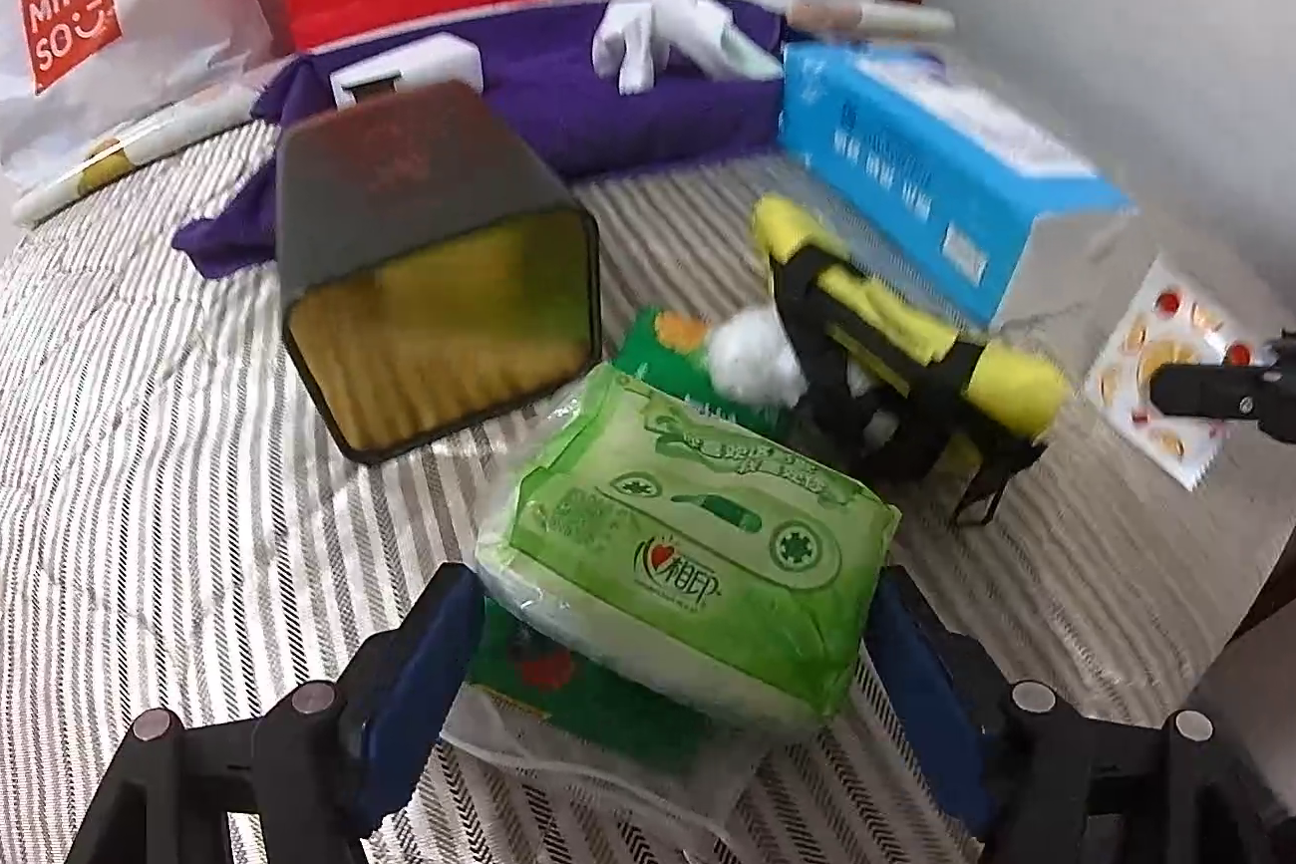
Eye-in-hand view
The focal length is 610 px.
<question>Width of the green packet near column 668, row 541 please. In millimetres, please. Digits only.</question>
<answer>69</answer>
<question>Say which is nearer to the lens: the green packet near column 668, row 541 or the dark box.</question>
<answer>green packet</answer>
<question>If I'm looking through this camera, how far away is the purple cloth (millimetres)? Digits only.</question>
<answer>237</answer>
